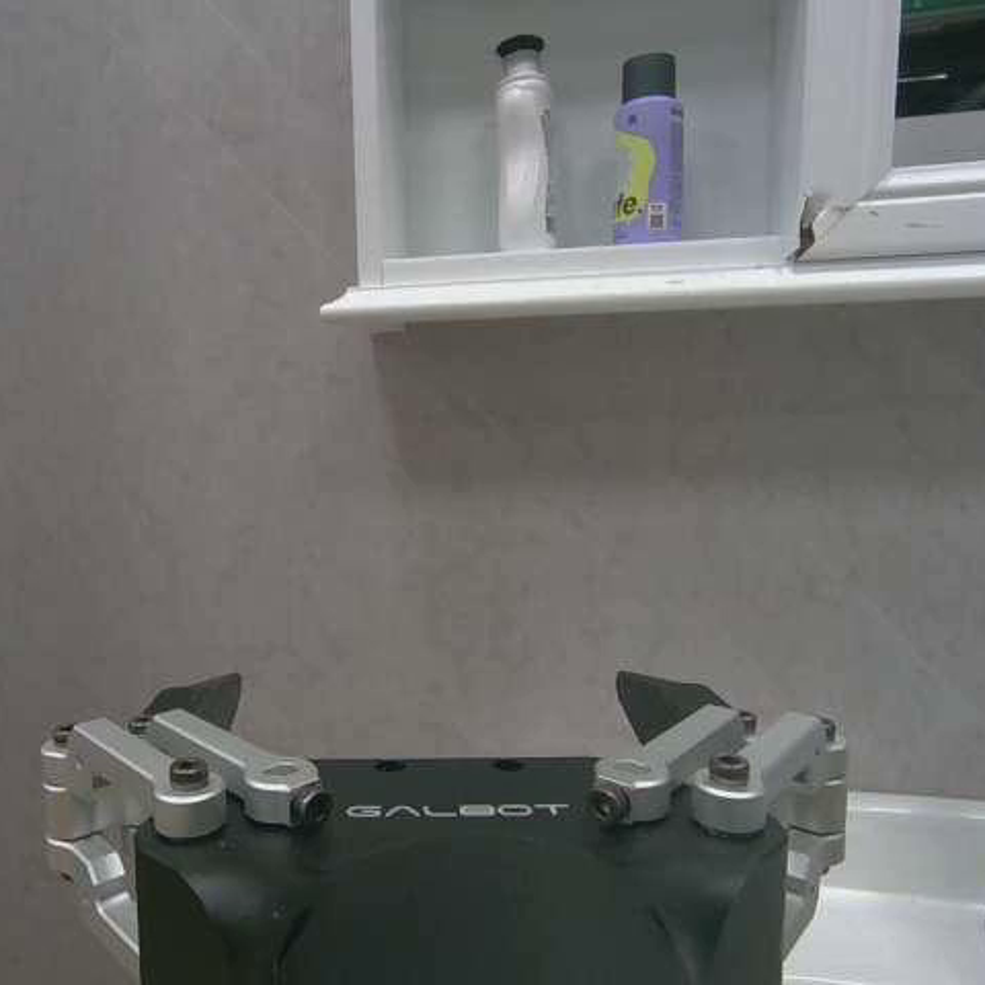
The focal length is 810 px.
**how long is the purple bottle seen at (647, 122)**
Roughly 120 mm.

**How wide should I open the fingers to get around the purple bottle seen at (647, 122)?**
It's about 40 mm across.

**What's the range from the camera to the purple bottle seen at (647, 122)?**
Roughly 507 mm from the viewpoint.

